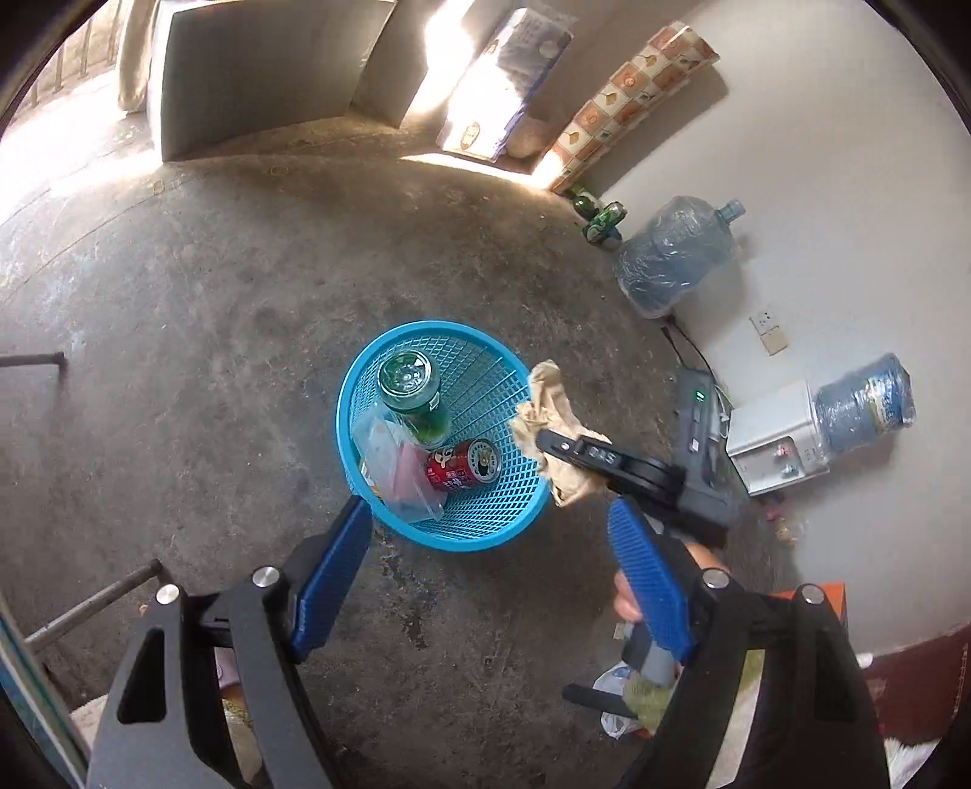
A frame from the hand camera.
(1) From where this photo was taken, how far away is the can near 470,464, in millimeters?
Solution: 455 millimeters
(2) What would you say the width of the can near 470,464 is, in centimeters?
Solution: 5.7 centimeters
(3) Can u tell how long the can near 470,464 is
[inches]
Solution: 4.0 inches
